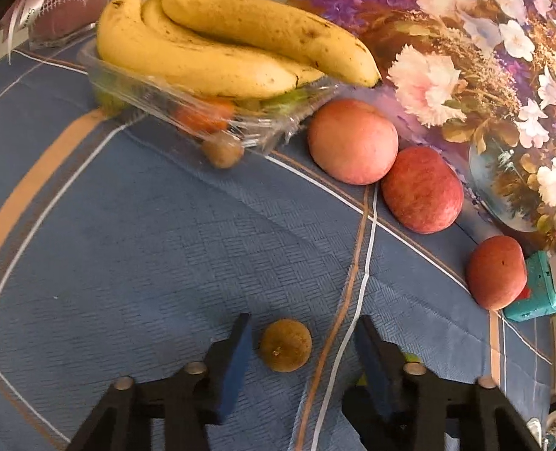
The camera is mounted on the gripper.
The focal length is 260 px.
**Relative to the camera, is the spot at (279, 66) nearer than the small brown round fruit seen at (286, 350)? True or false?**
False.

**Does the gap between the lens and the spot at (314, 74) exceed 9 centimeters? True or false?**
True.

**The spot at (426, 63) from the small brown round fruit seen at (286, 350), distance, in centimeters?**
24.6 centimeters.

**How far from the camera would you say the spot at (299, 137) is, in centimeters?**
20.6 centimeters.

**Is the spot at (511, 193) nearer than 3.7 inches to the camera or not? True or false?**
False.

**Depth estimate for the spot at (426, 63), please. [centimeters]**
16.4 centimeters.

